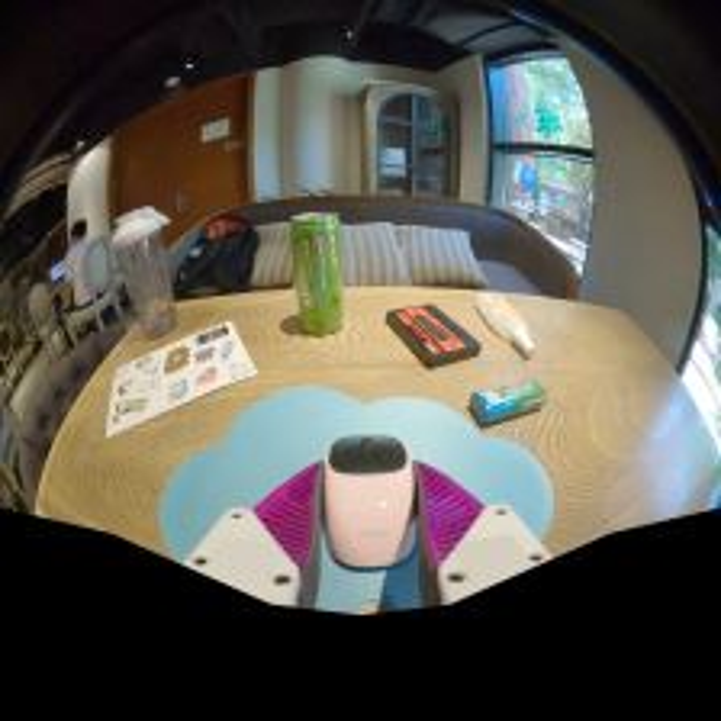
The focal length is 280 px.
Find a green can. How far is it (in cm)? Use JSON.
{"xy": [313, 236], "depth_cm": 27.8}
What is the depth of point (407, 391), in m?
0.277
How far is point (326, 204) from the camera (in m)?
1.262
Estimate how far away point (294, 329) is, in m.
0.373
